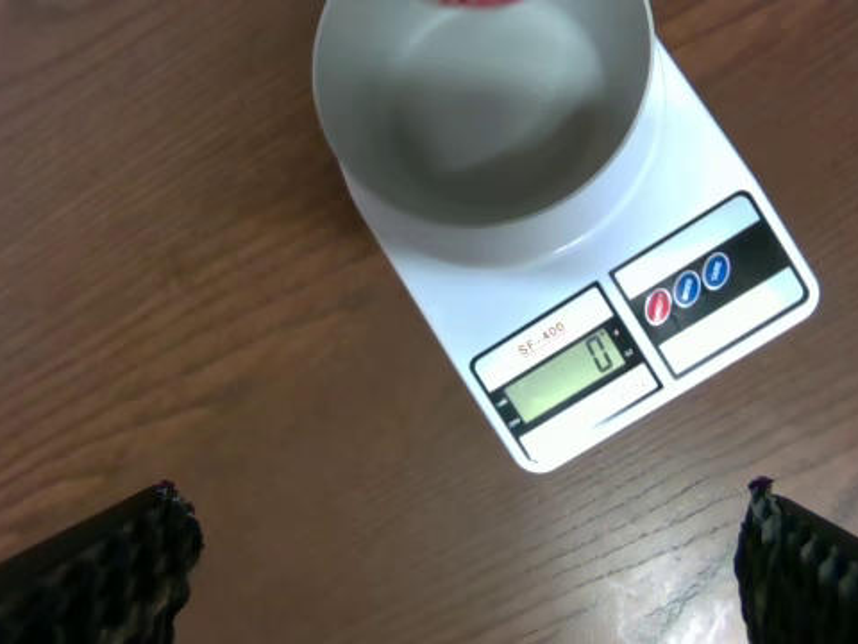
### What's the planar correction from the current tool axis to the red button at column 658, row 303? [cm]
To center the red button at column 658, row 303 on the tool axis, the gripper moves 8.2 centimeters right and 3.1 centimeters down.

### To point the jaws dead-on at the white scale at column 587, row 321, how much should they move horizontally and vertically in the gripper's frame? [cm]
To center the white scale at column 587, row 321 on the tool axis, the gripper moves 5.1 centimeters right and 3.9 centimeters down.

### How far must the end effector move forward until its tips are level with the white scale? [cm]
To be level with the white scale, the gripper must still advance 15.8 centimeters.

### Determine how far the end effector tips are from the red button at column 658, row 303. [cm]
The gap between the jaw tips and the red button at column 658, row 303 is about 18.2 centimeters.

